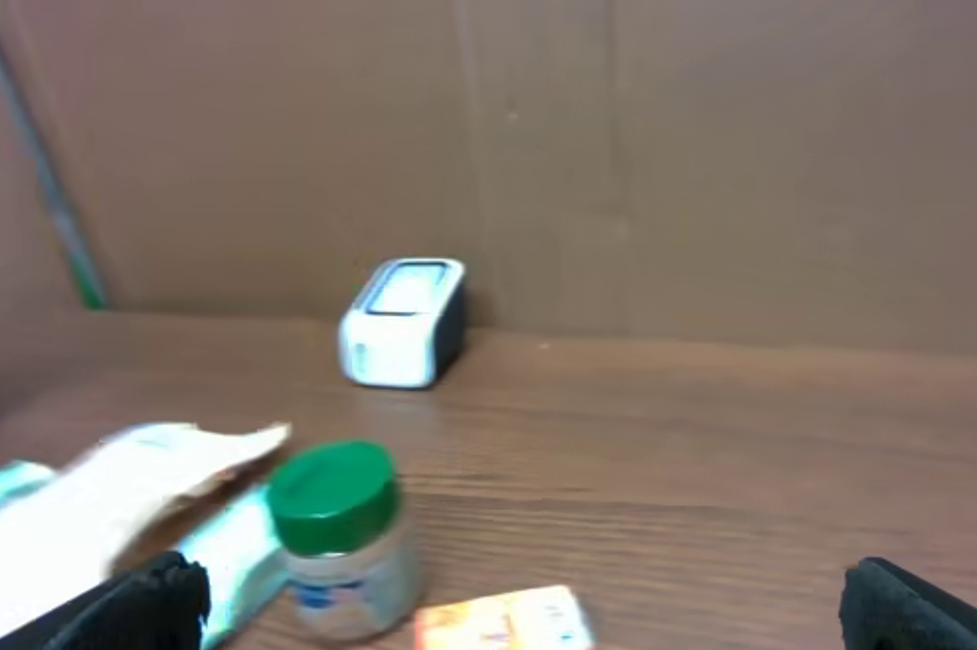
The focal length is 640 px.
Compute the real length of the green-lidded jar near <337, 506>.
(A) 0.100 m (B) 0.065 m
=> (A) 0.100 m
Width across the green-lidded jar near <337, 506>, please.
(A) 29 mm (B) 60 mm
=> (B) 60 mm
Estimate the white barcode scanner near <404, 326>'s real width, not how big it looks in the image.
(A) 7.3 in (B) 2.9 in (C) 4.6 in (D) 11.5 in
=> (C) 4.6 in
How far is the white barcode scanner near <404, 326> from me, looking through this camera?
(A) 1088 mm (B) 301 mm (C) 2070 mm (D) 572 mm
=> (D) 572 mm
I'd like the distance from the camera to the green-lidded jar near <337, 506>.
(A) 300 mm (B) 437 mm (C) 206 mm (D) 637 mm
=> (A) 300 mm
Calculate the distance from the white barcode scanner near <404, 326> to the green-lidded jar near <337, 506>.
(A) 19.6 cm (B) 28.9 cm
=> (B) 28.9 cm
